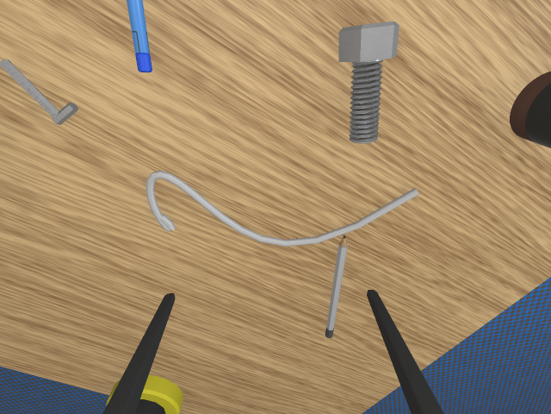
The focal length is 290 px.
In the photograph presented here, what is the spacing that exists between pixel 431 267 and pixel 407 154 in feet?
0.416

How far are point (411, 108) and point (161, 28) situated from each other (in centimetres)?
17.8

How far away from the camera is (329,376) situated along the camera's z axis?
368mm

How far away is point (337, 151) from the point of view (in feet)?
0.733

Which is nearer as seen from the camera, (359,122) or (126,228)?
(359,122)

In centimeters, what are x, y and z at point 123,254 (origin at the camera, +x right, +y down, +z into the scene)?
(-14.1, 4.4, 26.6)

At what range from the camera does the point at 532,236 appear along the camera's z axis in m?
0.268

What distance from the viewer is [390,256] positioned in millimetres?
275

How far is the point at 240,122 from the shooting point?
21.1cm

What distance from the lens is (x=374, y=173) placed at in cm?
23.3

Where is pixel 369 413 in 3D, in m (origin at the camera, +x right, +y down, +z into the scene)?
(0.666, 1.457, 2.024)

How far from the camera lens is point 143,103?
0.666 feet

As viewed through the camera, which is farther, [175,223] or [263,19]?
[175,223]

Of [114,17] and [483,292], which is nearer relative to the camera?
[114,17]

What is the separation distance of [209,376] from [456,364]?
1999mm

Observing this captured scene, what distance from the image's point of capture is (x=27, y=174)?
22.6 centimetres

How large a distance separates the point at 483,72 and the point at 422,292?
0.687 ft
